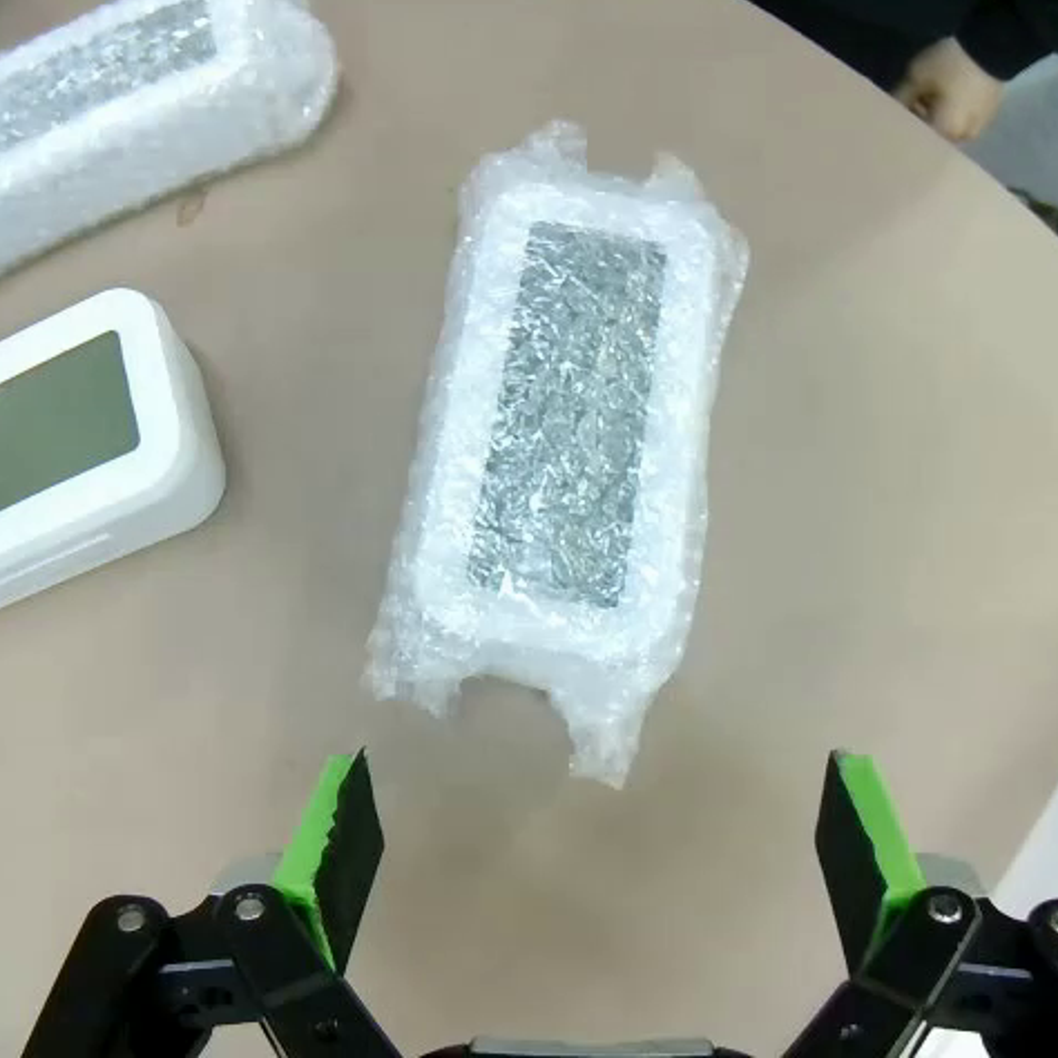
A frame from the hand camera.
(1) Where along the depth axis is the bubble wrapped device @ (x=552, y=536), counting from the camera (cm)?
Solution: Looks like 20.9 cm.
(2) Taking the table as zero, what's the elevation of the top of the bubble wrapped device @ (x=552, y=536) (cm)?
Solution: It reaches 5.1 cm.
